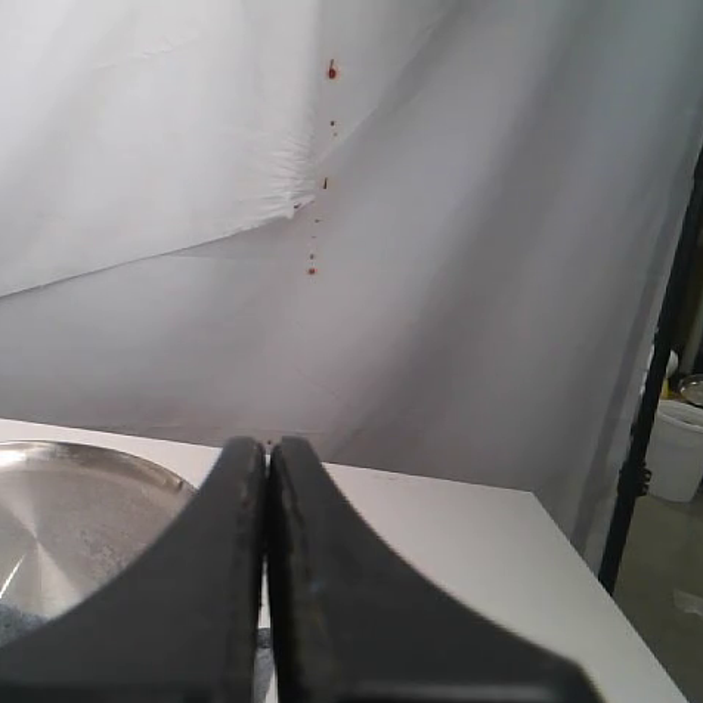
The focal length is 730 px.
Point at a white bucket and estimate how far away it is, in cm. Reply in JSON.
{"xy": [684, 448], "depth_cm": 251.0}
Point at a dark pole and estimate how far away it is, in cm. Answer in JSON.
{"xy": [666, 340], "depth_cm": 99.5}
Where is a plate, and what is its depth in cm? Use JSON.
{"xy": [6, 502], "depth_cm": 56.9}
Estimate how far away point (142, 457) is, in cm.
69.5
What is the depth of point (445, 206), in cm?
99.0
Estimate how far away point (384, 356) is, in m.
1.046
